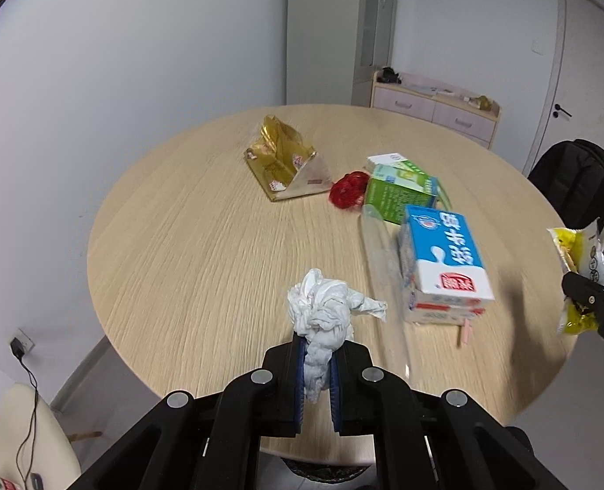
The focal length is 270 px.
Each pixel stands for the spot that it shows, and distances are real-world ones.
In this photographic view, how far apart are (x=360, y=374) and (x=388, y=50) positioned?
2050 mm

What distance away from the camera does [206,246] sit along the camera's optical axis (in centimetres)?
26.4

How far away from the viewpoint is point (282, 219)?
296 millimetres

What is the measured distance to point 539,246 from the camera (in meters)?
0.27

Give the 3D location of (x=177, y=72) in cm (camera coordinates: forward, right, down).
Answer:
(77.8, -46.8, -64.7)

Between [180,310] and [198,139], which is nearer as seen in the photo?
[180,310]

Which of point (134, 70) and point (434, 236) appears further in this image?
point (134, 70)

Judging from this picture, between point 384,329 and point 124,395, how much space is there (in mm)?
1061

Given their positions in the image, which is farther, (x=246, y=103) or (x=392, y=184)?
(x=246, y=103)

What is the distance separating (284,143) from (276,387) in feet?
1.08

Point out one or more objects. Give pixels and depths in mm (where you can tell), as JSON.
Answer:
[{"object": "crumpled white tissue", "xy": [324, 311], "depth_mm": 103}, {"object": "round table", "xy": [177, 244], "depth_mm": 267}, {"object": "green carton", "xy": [399, 192], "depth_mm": 268}, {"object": "gold bag", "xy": [282, 157], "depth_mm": 359}, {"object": "clear plastic bottle", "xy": [381, 271]}]

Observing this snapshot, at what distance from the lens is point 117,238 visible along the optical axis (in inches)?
10.92

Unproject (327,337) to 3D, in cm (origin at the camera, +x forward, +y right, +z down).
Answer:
(9.7, 0.9, 3.5)

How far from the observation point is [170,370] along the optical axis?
166 millimetres

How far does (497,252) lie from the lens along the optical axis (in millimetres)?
257

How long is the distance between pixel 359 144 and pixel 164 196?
34.9 centimetres

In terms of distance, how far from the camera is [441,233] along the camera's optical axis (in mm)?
214

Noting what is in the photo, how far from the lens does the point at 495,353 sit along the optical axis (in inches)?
6.56
